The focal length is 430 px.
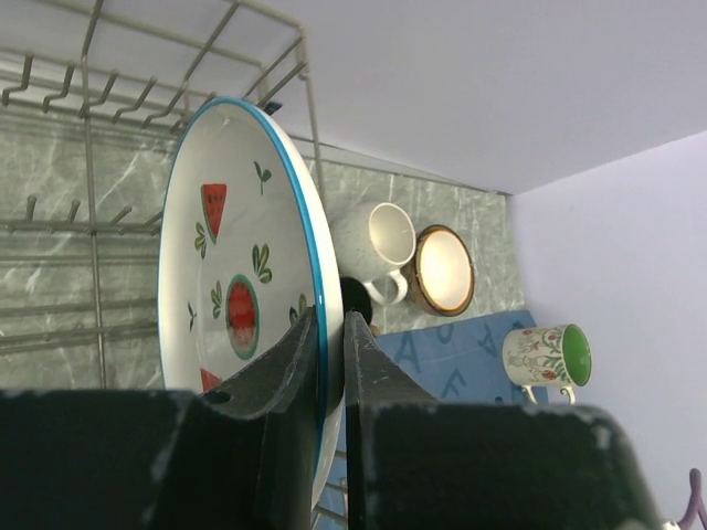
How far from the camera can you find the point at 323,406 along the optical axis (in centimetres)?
12.6

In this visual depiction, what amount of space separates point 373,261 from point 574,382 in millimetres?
436

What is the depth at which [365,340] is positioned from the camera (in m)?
0.112

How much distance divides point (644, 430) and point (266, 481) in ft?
2.868

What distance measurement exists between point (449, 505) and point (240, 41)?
0.437 m

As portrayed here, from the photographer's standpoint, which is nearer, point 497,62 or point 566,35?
point 566,35

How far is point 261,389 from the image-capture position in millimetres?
80

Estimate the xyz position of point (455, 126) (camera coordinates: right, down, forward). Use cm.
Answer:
(14.0, -19.2, 58.4)

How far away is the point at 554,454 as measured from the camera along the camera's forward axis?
1.22 inches

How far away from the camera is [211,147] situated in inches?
9.22

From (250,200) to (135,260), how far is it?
0.809ft

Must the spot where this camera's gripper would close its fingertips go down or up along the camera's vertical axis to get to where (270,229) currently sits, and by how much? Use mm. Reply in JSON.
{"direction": "up", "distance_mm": 36}

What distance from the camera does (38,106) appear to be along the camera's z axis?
0.379 meters

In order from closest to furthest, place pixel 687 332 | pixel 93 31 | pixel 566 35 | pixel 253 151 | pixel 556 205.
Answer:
1. pixel 253 151
2. pixel 93 31
3. pixel 566 35
4. pixel 687 332
5. pixel 556 205

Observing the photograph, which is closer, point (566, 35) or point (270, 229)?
point (270, 229)

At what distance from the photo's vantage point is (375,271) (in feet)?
1.700

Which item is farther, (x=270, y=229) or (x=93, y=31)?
(x=93, y=31)

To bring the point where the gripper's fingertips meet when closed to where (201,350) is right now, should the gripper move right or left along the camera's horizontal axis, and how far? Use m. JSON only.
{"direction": "left", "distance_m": 0.087}

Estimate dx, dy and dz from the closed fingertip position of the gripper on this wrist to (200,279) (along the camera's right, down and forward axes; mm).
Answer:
(-89, -10, 120)

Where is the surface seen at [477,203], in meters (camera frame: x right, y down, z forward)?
(0.236, -0.121, 0.812)

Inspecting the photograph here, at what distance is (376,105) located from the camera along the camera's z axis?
1.677 ft

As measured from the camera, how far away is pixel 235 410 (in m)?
0.067

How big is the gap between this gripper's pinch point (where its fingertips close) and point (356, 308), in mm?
330

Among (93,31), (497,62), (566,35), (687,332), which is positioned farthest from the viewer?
(687,332)

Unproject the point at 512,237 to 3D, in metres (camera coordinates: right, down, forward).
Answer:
(0.323, -0.060, 0.870)

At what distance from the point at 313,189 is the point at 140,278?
324 millimetres

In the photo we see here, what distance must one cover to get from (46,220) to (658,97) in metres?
0.704
